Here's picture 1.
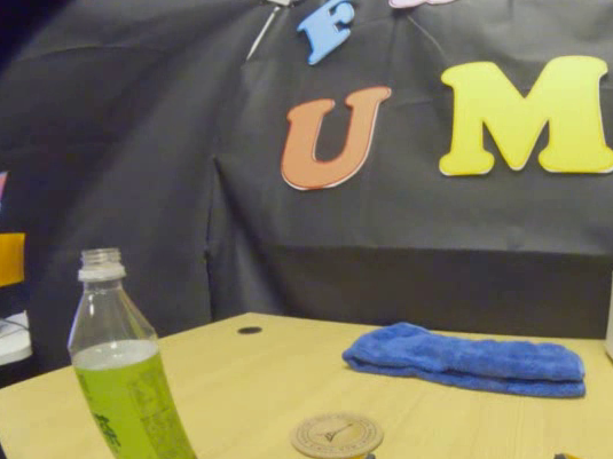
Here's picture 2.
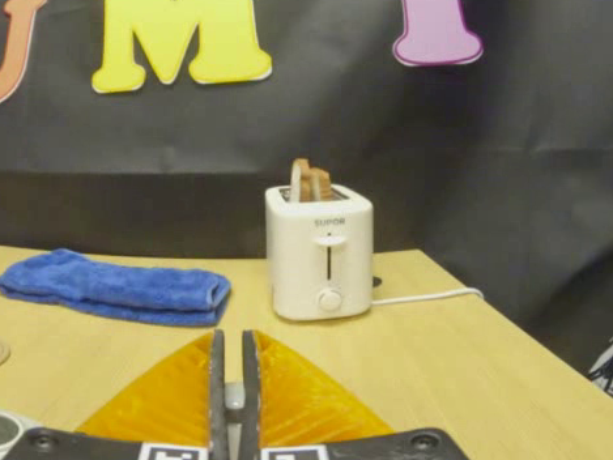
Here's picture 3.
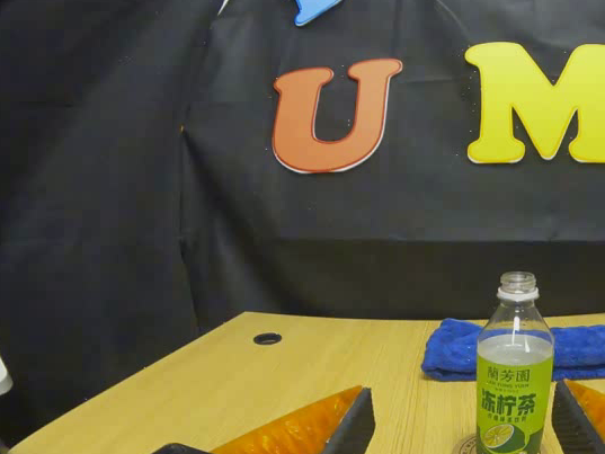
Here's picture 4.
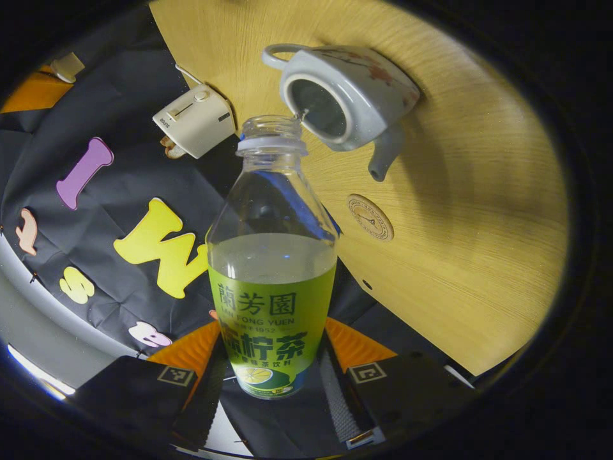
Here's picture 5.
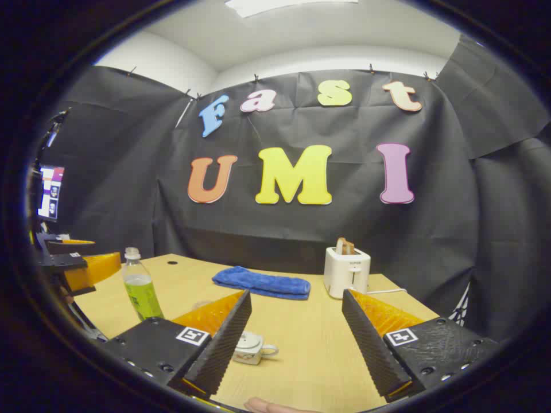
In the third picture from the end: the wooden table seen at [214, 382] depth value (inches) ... 18.0
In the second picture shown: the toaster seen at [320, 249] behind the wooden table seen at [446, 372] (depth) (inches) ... 4.2
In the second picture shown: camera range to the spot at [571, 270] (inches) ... 27.9
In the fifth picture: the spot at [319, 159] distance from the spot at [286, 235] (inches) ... 16.8
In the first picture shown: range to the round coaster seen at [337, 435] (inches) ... 12.0
